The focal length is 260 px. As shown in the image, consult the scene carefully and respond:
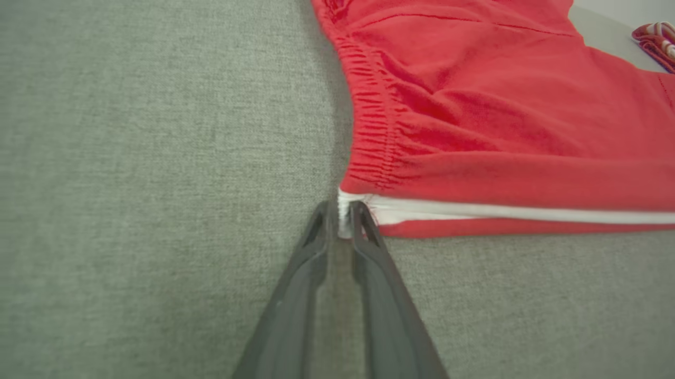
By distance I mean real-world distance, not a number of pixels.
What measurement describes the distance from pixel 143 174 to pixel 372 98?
9.2 centimetres

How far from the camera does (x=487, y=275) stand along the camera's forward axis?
10.0 cm

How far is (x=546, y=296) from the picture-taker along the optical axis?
103 mm

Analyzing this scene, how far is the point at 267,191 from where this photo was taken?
9.4cm

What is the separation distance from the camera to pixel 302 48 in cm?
12.7

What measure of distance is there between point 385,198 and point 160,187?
3.19 inches

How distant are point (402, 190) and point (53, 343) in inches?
4.67

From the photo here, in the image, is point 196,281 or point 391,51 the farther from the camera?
point 391,51

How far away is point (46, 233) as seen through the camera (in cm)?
7.5

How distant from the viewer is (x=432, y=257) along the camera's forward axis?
98mm

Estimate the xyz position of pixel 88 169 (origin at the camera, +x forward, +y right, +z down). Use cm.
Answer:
(8.4, -8.2, -0.5)

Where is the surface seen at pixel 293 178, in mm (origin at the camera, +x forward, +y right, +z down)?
(98, -15, -2)

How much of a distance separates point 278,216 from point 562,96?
0.598 ft

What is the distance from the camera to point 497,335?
3.66 inches

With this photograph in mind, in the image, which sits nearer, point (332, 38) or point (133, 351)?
point (133, 351)

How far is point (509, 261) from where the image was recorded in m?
0.104

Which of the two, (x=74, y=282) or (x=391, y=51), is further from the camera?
(x=391, y=51)
